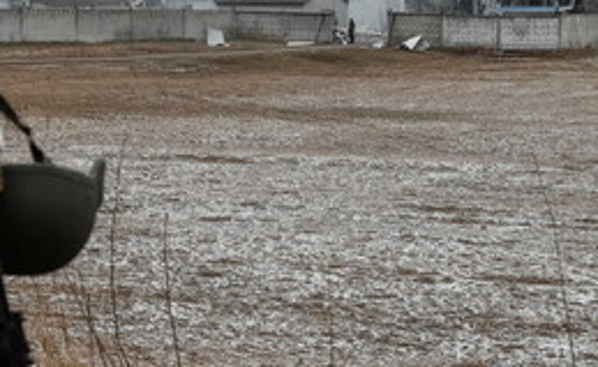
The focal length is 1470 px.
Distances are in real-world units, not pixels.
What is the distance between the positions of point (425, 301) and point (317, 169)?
21.5 ft

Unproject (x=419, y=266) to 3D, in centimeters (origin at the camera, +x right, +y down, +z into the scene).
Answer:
(78, 54, 956)

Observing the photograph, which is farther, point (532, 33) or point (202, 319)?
point (532, 33)

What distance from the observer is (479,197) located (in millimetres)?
13048

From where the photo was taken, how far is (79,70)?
32723 mm

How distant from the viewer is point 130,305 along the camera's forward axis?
792cm

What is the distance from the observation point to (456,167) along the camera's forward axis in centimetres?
1535

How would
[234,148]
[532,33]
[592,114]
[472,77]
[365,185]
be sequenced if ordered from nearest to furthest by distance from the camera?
1. [365,185]
2. [234,148]
3. [592,114]
4. [472,77]
5. [532,33]

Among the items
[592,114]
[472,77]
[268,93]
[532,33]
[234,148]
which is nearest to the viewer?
[234,148]

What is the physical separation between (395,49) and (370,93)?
1483 cm

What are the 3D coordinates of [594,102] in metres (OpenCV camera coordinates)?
(5.09, -1.39, 25.52)

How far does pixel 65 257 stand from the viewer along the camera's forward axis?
2.60 metres

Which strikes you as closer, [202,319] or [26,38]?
[202,319]

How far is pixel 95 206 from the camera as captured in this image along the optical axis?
100 inches

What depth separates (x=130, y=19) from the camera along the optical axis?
51.4m

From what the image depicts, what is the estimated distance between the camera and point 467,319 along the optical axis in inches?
315

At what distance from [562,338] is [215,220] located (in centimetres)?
420

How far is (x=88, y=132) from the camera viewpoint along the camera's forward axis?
18.3 metres

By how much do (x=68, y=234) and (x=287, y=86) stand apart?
2694 centimetres

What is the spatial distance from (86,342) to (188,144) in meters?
11.2

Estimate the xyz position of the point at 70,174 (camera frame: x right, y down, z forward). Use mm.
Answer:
(-402, -16, 2568)

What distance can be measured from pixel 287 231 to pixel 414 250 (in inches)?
43.0
